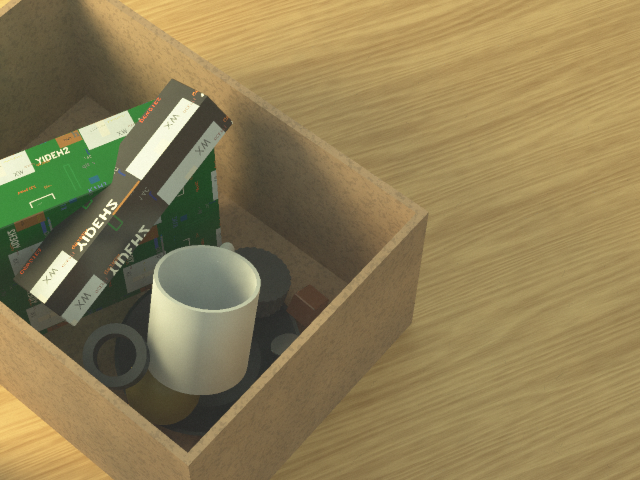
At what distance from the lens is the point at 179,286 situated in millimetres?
1063

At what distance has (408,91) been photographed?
1.30 meters

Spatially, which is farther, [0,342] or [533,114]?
[533,114]

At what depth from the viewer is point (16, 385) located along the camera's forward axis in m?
1.09

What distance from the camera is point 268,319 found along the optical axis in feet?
3.77

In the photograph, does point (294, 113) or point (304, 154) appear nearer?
point (304, 154)

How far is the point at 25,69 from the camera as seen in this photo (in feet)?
3.88

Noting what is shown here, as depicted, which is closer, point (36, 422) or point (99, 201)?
point (99, 201)

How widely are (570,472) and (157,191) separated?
0.39m

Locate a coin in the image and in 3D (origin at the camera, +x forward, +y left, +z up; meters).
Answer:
(282, 343), at (1.125, 0.030, -0.083)

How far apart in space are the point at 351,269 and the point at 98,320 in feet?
0.70

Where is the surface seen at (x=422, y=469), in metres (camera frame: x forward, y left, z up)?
(1.099, -0.081, -0.180)

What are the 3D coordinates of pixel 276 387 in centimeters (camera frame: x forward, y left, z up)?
(97.1, 3.0, -10.2)

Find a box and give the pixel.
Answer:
(125,202)

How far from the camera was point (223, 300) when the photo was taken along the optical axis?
3.524ft

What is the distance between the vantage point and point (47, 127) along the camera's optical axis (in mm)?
1263

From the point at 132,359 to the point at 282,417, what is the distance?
0.16 metres

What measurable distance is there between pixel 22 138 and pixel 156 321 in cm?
30.6

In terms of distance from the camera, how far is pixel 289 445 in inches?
42.61
